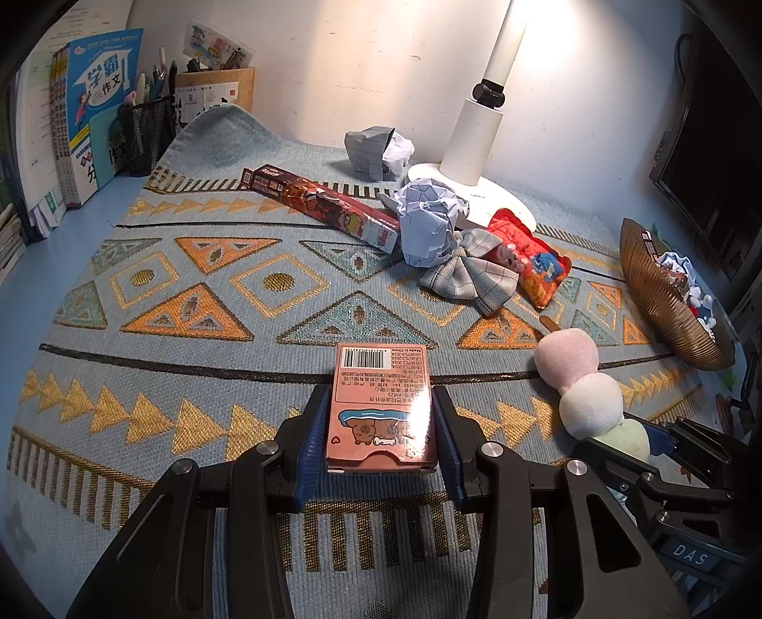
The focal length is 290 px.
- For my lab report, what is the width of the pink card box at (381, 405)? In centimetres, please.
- 4.0 cm
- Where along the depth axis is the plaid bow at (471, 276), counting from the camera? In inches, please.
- 7.6 in
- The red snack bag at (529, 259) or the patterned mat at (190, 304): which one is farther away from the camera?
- the red snack bag
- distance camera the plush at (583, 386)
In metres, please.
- 0.134 m
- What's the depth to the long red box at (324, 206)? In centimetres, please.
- 21.7 cm
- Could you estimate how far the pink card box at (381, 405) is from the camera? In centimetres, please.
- 10.9 cm
